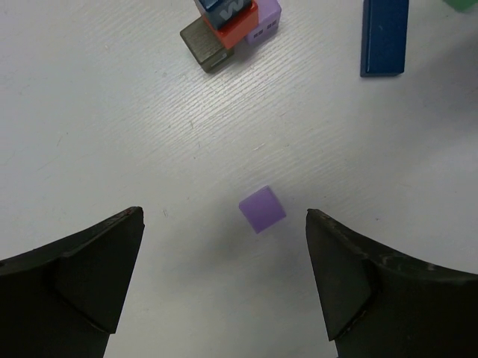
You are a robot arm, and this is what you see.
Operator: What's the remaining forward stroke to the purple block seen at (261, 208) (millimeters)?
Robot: 59 millimeters from the fingertips.
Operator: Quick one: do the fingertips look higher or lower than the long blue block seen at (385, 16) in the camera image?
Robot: The fingertips are lower in the camera image.
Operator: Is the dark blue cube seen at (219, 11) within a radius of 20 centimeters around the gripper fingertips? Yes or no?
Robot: yes
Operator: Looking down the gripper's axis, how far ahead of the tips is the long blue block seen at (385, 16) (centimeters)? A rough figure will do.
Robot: It's 15 centimeters.
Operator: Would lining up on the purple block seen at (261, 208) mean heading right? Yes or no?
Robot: yes
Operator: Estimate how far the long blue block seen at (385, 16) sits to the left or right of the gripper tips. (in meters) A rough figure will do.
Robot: From here, 0.12 meters to the right.
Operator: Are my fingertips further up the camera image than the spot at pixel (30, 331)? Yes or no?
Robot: Yes.
